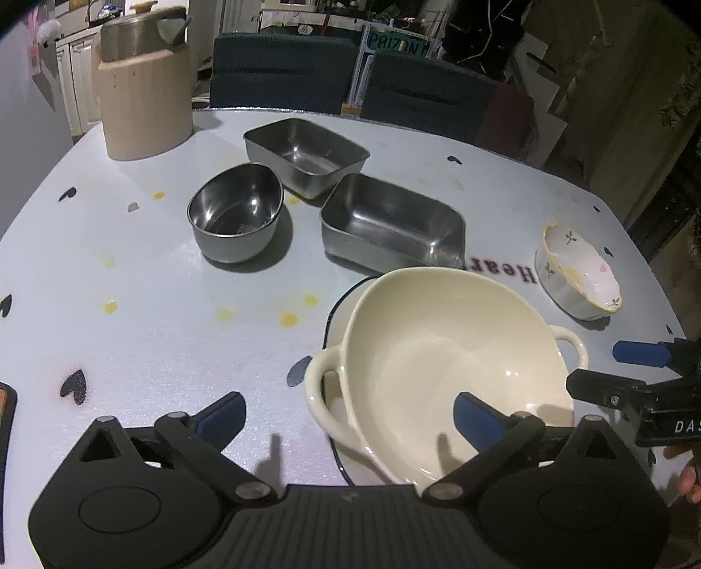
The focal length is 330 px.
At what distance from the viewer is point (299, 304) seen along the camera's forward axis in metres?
0.288

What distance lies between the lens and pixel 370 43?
142.7cm

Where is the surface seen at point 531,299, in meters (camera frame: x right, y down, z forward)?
(0.226, -0.024, 0.362)

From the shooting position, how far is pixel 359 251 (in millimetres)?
294

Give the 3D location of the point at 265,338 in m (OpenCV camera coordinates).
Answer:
(-0.069, 0.017, 0.263)

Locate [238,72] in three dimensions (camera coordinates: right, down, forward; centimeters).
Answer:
(-31.7, -69.6, 68.7)

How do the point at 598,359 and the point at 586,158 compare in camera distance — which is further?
the point at 586,158

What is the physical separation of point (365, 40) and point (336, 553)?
7.143ft

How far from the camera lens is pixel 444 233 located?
0.354m

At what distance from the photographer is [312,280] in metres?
0.306

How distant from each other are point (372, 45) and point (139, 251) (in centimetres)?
197.2

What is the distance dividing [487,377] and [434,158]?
1.371 ft

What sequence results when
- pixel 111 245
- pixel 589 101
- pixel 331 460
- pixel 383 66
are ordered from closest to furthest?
pixel 331 460
pixel 111 245
pixel 383 66
pixel 589 101

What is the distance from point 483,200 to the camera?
1.539ft

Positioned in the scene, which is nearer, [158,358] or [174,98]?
[158,358]

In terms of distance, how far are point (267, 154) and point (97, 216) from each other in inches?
8.85

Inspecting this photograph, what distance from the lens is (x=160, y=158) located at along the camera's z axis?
37.1 cm

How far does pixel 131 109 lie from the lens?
293 millimetres

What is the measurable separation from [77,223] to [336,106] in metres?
0.788

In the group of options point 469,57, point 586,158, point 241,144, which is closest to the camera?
point 241,144

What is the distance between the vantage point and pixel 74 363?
20.4 cm

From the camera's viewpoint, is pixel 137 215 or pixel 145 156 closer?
pixel 137 215

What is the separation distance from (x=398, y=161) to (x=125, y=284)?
1.379ft
